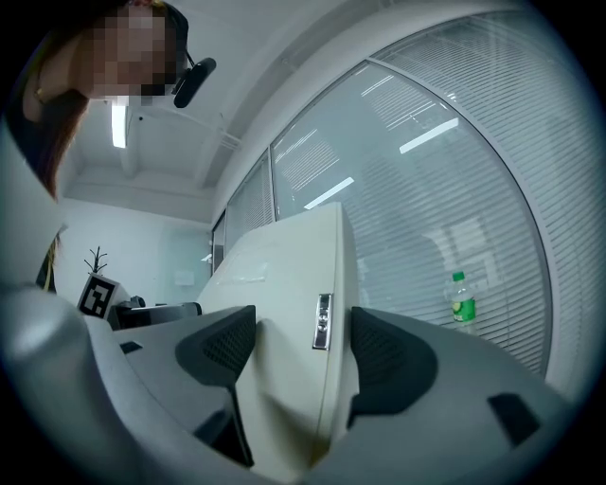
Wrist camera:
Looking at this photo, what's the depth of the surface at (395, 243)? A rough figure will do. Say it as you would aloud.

forty-three centimetres

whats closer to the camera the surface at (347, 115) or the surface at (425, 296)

the surface at (425, 296)

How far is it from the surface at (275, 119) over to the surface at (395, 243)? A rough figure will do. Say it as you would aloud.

one hundred forty-nine centimetres

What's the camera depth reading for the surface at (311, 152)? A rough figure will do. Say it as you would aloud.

seventy-five centimetres

